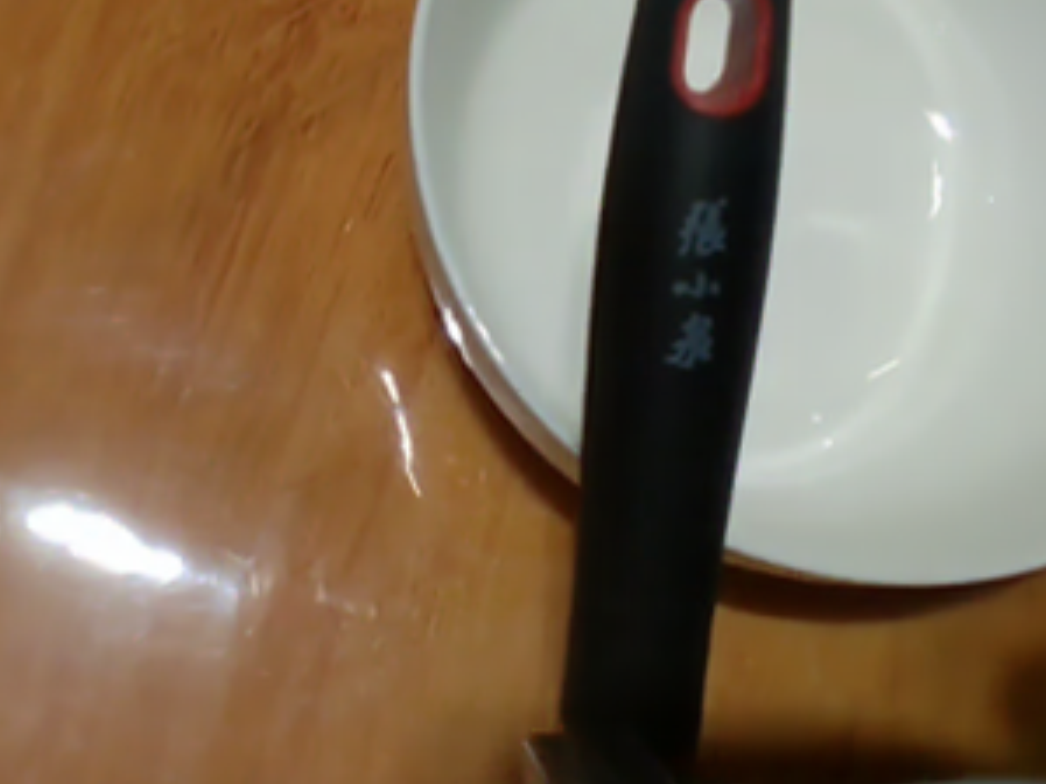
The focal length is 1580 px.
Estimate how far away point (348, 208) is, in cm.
38.3
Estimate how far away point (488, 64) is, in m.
0.352
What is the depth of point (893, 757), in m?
0.365
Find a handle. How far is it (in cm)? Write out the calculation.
Pixel: (687, 225)
Endpoints: (591, 325), (758, 346)
Span in pixels = √((758 - 591)² + (346 - 325)²) = 168 px
Physical span ≈ 2.5 cm
Depth = focal length × physical span / span in pixels = 1580 × 2.5 / 168 = 23.5 cm
